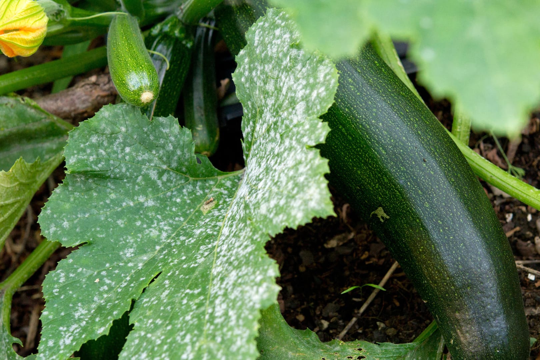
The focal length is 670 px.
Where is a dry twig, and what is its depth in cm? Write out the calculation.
Position in the image: (368, 300)
Edges: (338, 339), (397, 262)
Apparent span = √((397 − 338)² + (339 − 262)²) = 97 px
Physical span ≈ 10.8 cm
Depth = focal length × physical span ÷ apparent span = 670 × 10.8 ÷ 97 = 74.6 cm
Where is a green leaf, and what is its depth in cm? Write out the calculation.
Position in the image: (362, 286)
Edges: (341, 292), (385, 289)
Apparent span = √((385 − 341)² + (292 − 289)²) = 44 px
Physical span ≈ 4.5 cm
Depth = focal length × physical span ÷ apparent span = 670 × 4.5 ÷ 44 = 68.5 cm
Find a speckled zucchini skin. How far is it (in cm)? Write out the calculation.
Position in the image: (130, 62)
Edges: (117, 15), (142, 105)
Apparent span = √((142 − 117)² + (105 − 15)²) = 93 px
Physical span ≈ 8.9 cm
Depth = focal length × physical span ÷ apparent span = 670 × 8.9 ÷ 93 = 64.1 cm
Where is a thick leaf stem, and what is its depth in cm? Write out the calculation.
Position in the image: (461, 127)
Edges: (458, 110), (465, 144)
Apparent span = √((465 − 458)² + (144 − 110)²) = 35 px
Physical span ≈ 3.7 cm
Depth = focal length × physical span ÷ apparent span = 670 × 3.7 ÷ 35 = 70.8 cm
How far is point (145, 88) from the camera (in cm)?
62.7
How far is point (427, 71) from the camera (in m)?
0.407
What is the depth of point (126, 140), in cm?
64.9
